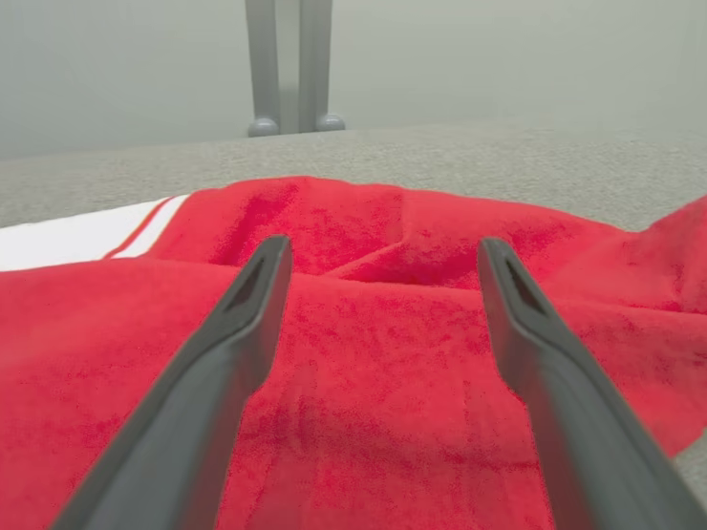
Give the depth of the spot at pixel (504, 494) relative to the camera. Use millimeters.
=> 133 mm.
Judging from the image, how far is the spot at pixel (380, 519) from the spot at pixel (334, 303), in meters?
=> 0.058 m.
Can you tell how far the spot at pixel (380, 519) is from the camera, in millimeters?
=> 124 mm.
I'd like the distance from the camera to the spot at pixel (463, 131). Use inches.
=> 13.4 in.
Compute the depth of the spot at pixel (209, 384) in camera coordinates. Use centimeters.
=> 7.2 cm.
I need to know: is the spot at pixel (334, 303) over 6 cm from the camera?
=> Yes.
